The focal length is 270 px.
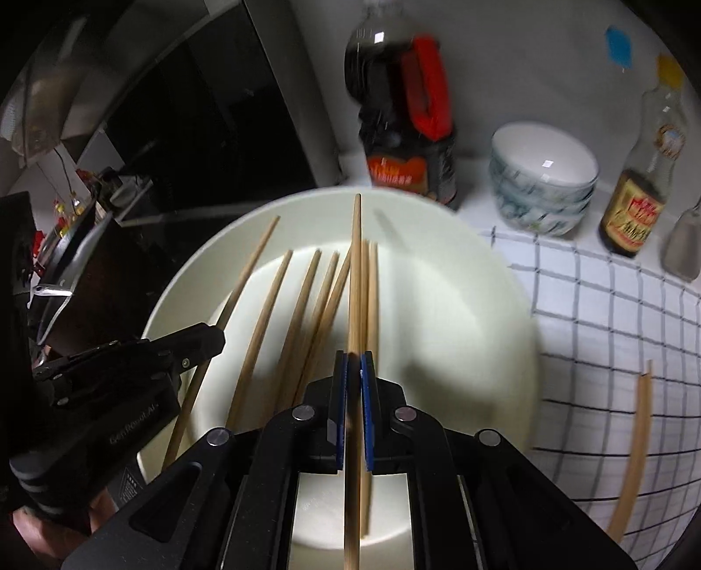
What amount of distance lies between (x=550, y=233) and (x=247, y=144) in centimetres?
36.4

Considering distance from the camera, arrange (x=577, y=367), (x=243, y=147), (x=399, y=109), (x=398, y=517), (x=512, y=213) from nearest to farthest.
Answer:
1. (x=398, y=517)
2. (x=577, y=367)
3. (x=399, y=109)
4. (x=512, y=213)
5. (x=243, y=147)

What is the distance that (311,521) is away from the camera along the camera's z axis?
0.134m

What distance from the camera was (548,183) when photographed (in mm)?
164

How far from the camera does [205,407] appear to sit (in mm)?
197

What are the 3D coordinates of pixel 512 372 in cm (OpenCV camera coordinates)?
(9.5, 4.3, 13.5)

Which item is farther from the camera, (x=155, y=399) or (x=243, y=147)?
(x=243, y=147)

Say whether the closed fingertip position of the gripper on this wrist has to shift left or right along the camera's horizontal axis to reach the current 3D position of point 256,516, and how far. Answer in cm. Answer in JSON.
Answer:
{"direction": "left", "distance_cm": 2.1}

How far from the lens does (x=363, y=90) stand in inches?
7.19

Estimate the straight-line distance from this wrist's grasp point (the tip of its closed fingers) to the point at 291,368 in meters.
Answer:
0.088

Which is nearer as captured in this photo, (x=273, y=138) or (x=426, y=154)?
(x=426, y=154)

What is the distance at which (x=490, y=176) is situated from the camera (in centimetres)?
23.4

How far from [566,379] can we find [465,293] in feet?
0.389

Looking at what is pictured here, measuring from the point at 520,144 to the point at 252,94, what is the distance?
11.34 inches

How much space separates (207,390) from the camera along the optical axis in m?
0.206

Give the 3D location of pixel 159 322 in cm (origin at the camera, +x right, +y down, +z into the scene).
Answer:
(-17.3, 2.1, 19.8)

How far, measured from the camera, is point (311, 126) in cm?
28.0

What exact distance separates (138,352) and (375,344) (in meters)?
0.156

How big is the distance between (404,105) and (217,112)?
22.9 cm

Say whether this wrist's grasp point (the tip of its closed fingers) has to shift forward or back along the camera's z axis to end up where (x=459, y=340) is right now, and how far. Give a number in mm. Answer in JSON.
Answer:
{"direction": "forward", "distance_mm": 54}

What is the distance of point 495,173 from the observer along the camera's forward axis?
0.216m

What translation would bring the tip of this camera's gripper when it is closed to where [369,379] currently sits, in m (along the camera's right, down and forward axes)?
(0.006, -0.006, -0.031)

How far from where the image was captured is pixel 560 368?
169mm

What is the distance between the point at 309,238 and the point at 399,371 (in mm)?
152

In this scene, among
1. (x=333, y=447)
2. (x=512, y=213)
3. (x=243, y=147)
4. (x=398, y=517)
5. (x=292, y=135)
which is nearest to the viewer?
(x=333, y=447)

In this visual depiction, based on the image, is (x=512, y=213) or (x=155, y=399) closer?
(x=155, y=399)

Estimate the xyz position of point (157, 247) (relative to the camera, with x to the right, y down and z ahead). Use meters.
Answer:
(-0.289, -0.076, 0.319)
